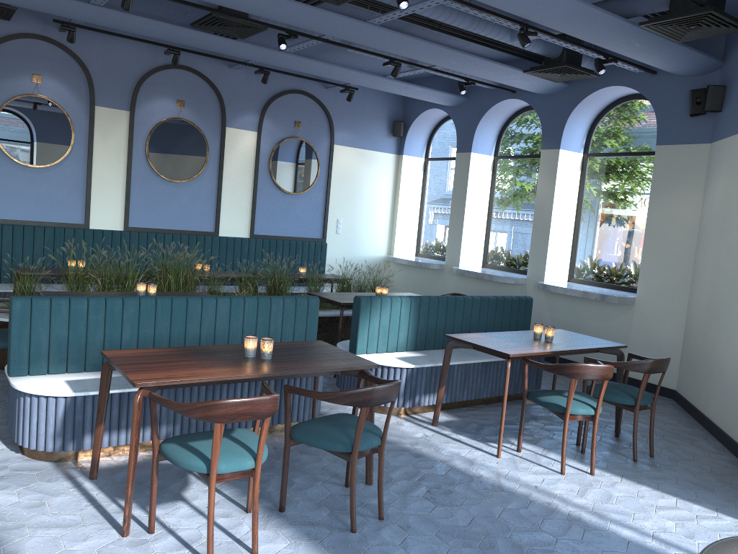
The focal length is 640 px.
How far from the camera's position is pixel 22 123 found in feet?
24.7

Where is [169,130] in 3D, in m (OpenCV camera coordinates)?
(-2.66, -1.95, 8.49)

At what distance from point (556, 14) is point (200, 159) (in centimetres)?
529

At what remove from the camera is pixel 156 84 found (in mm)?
8335

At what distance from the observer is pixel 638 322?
7.12m

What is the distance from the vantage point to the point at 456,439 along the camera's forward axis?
4.90 meters

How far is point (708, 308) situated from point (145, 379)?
5.25 m

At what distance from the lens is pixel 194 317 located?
4.59 m

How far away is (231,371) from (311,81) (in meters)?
7.09

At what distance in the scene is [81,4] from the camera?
6.33 meters

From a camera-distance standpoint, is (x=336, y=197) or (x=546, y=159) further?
(x=336, y=197)

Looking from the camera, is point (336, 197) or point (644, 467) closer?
point (644, 467)

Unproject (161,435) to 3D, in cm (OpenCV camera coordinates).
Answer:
(-134, 103, 414)

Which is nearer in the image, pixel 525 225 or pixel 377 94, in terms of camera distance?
pixel 525 225

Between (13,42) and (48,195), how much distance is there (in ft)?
5.83

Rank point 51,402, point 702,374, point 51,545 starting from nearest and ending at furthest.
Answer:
point 51,545
point 51,402
point 702,374

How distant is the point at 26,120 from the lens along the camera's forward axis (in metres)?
7.53

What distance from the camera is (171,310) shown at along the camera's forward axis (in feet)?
14.8

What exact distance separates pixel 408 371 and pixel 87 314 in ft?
8.19

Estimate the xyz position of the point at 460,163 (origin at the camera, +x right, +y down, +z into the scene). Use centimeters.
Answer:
(136, -169, 951)

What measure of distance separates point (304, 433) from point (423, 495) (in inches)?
36.8

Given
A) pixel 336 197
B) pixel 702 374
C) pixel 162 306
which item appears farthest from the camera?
pixel 336 197

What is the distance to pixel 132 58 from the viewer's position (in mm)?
8123
